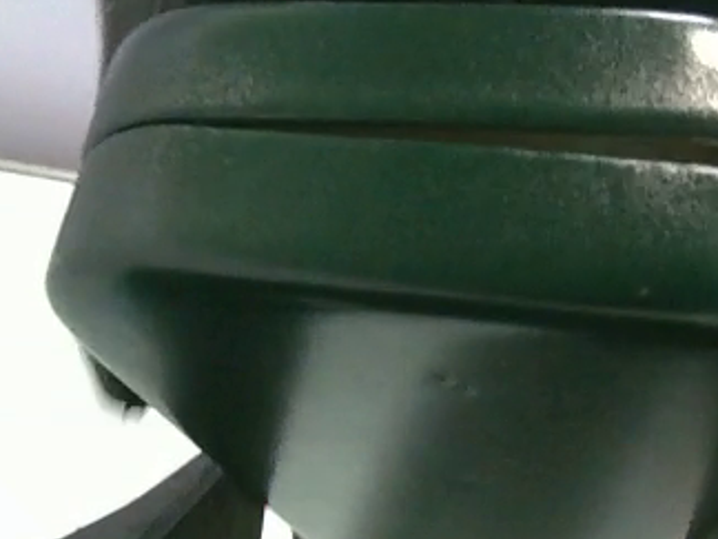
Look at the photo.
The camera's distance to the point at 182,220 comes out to 74 millimetres.
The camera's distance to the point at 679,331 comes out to 67 millimetres.
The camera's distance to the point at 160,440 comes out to 605 millimetres.
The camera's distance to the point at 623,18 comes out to 74 millimetres.
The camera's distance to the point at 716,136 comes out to 68 millimetres.
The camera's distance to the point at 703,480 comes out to 93 millimetres.
